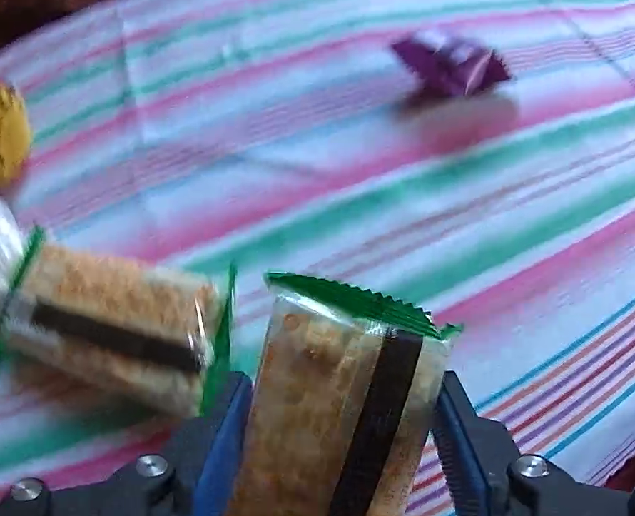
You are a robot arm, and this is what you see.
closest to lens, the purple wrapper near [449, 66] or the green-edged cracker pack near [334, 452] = green-edged cracker pack
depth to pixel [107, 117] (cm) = 23.4
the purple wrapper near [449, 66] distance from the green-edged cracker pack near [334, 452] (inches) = 7.5
